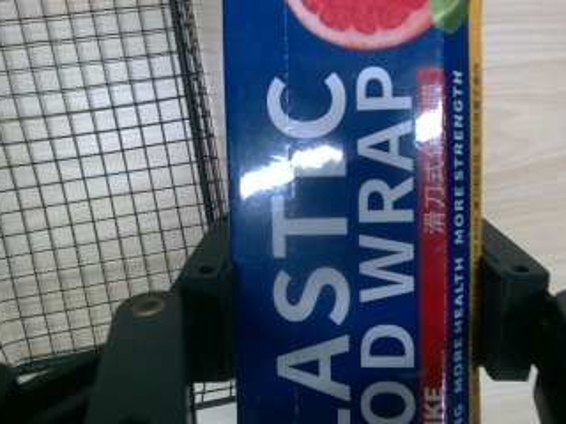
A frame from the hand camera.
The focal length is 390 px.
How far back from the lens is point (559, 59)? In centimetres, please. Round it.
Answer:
24 cm.
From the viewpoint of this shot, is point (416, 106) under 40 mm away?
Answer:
No.
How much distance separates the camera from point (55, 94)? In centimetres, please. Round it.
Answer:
23 cm.
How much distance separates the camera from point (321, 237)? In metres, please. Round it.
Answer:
0.07 m.
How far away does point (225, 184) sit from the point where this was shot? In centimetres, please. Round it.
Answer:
24 cm.
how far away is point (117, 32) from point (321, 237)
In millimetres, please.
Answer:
219 mm.
